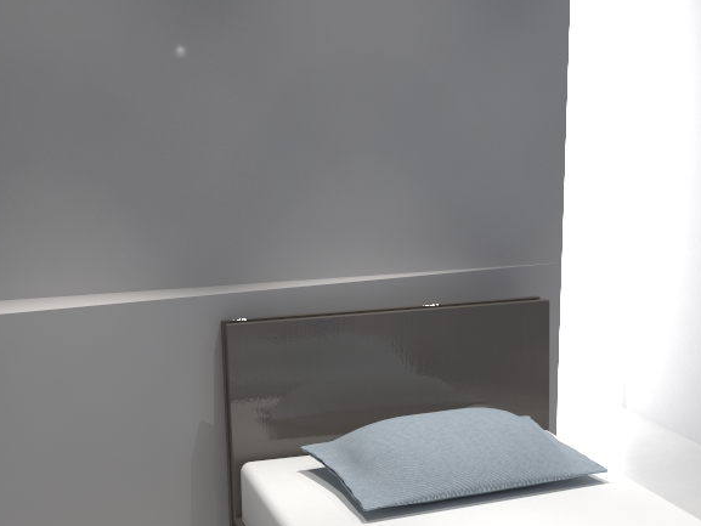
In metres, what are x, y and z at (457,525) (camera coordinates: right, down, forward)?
(0.26, 0.64, 2.63)

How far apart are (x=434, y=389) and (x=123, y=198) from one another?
1101mm

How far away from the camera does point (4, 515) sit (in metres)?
2.95

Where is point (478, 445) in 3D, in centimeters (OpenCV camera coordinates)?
(34, 48, 286)

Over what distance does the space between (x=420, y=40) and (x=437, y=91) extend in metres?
0.17

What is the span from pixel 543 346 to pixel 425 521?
37.2 inches

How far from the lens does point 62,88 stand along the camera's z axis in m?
3.05

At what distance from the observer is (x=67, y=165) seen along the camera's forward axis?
3086 mm

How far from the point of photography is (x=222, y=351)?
3155mm

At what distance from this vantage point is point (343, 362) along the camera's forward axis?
321 centimetres

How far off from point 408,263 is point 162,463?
1007 mm

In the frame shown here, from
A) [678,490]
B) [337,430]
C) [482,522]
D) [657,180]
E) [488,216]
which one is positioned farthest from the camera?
[657,180]

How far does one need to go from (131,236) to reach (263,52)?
67 cm

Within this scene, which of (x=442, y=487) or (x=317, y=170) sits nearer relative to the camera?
(x=442, y=487)

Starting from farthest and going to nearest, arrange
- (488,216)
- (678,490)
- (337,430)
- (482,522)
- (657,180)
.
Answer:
(657,180)
(678,490)
(488,216)
(337,430)
(482,522)

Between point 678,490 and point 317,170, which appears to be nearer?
point 317,170

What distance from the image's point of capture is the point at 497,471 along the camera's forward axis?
9.20 feet

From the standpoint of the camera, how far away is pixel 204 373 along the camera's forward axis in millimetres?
3157

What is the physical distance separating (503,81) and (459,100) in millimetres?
158

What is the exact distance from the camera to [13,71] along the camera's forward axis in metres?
3.00

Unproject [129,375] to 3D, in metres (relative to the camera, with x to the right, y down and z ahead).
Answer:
(-0.64, 0.32, 3.06)

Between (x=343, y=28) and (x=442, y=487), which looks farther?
(x=343, y=28)

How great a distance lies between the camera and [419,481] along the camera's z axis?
8.95 feet
